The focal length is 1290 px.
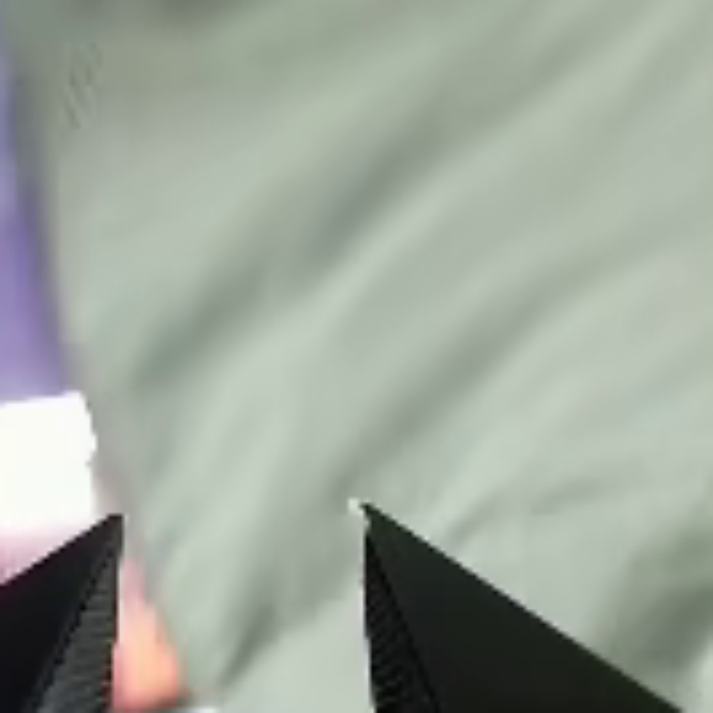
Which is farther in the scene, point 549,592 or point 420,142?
point 549,592

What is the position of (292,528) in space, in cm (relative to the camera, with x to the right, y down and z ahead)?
(-1.5, 4.1, 30.5)

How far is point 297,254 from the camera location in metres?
0.26

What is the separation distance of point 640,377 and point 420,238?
0.09 meters

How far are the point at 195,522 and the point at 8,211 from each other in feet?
0.31

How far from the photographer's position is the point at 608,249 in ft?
0.97

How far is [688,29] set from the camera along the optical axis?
0.27m

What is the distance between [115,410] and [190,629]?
0.08 m

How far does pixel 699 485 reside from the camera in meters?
0.37

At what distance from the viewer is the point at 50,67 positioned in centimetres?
21.2

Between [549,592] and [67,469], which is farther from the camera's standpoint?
[549,592]

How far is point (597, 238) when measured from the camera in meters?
0.29

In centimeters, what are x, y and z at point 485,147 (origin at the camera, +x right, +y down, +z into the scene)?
(2.6, -4.2, 26.1)

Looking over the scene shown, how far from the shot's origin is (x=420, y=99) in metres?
0.25

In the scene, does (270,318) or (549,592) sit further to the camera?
(549,592)

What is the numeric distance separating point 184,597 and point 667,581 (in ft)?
0.52

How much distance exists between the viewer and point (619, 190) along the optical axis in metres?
0.28

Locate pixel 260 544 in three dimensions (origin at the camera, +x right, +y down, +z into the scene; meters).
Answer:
(-0.023, 0.044, 0.304)

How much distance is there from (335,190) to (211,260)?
28 millimetres

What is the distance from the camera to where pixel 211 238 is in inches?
9.68

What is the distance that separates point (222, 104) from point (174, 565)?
0.12 meters
